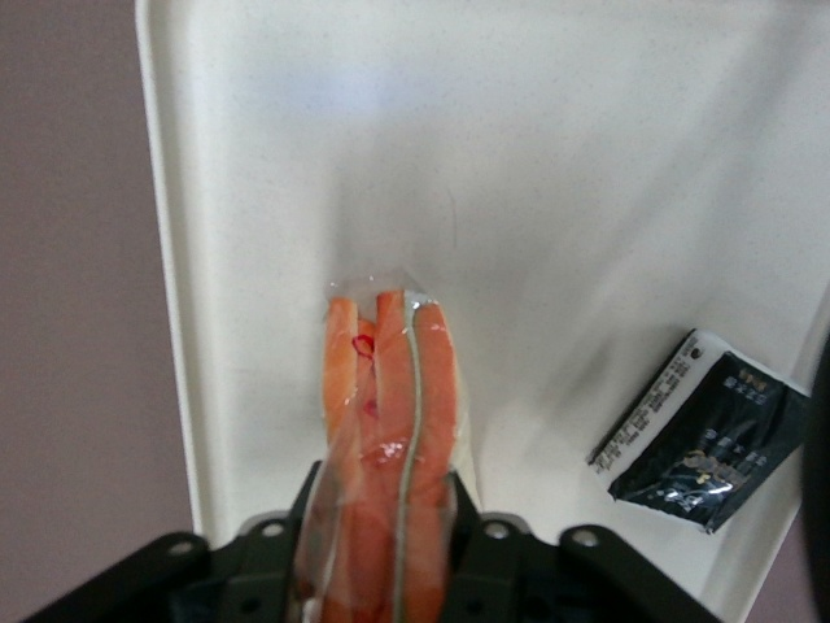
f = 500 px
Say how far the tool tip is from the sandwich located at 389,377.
3.3 centimetres.
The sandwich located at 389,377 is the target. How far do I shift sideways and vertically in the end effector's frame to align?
Left 0.1 centimetres and up 3.0 centimetres.
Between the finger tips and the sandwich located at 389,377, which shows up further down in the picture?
The finger tips.
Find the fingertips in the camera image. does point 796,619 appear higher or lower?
Lower.
